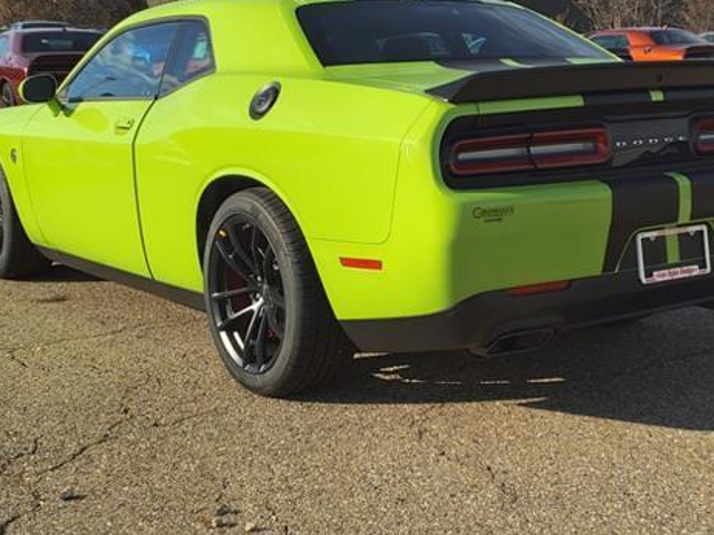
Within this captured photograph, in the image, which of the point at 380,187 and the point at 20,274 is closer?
the point at 380,187

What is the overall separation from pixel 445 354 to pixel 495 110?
4.87 ft

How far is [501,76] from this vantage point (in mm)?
2960

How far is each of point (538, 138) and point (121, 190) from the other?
6.78 feet

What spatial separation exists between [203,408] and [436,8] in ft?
6.43

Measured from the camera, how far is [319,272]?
3.34 metres

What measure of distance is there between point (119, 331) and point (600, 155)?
2.53 m

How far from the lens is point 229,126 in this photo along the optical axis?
3.64m

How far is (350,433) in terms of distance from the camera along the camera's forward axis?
338 centimetres

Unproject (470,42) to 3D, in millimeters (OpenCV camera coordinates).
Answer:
(467, -925, 4032)

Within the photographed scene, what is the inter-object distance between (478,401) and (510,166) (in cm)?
101

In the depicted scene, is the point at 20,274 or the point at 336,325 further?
the point at 20,274

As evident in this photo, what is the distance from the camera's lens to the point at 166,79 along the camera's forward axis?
426cm

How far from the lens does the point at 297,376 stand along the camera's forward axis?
3.56 metres

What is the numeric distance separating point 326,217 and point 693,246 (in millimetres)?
1248

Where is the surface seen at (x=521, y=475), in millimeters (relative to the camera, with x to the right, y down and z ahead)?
(499, 630, 2998)

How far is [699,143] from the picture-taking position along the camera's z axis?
3394 mm

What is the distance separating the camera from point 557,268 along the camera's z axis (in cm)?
305

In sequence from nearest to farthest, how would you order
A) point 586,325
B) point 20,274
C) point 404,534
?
point 404,534
point 586,325
point 20,274

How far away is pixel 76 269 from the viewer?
220 inches

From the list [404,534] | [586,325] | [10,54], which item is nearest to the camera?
[404,534]

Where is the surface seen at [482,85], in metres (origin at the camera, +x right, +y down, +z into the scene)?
(0.38, -0.55, 2.95)

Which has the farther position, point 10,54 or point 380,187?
point 10,54
